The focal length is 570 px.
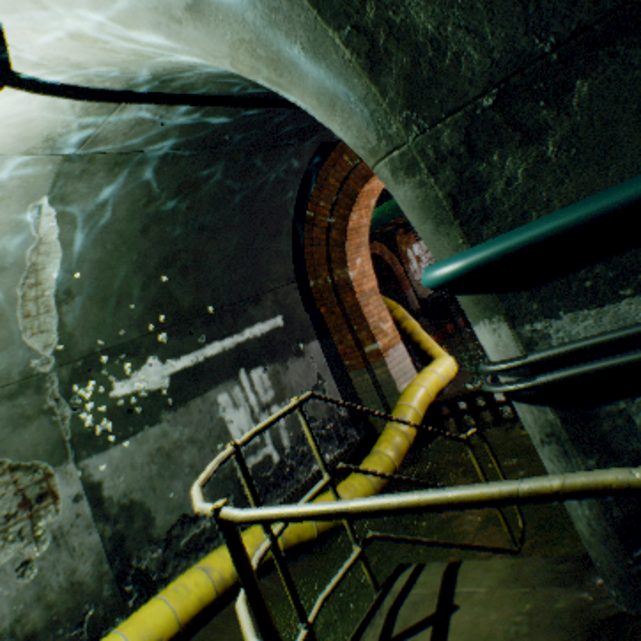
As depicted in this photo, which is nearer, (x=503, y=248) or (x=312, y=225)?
(x=503, y=248)

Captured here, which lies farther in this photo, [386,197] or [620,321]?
[386,197]

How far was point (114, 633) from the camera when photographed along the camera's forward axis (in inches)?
214

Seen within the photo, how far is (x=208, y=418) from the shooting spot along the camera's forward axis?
7.15 metres

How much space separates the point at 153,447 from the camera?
6505 millimetres

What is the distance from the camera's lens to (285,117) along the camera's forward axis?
5901 mm

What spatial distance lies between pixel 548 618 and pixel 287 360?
576 cm

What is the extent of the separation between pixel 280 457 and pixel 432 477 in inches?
78.5

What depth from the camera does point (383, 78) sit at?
2.39m

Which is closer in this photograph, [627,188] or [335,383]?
[627,188]

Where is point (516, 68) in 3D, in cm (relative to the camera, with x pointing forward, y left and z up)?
(214, -77, 100)

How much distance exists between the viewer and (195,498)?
94.0 inches

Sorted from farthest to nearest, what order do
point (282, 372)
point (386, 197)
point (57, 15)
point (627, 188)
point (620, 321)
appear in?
point (386, 197) → point (282, 372) → point (57, 15) → point (620, 321) → point (627, 188)

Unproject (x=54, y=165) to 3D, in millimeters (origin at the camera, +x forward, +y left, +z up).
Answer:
(4715, 2355, 1375)

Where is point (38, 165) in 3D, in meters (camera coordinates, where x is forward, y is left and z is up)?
(4.59, 2.43, 1.34)

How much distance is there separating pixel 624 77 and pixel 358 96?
3.48ft

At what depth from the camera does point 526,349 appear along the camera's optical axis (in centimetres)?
262

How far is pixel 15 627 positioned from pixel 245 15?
5.25 m

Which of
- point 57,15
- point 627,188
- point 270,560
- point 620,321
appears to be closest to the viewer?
point 627,188

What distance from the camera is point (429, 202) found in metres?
2.61

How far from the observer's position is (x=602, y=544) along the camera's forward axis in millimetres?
2722

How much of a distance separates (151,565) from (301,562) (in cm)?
164

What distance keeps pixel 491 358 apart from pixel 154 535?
4766mm
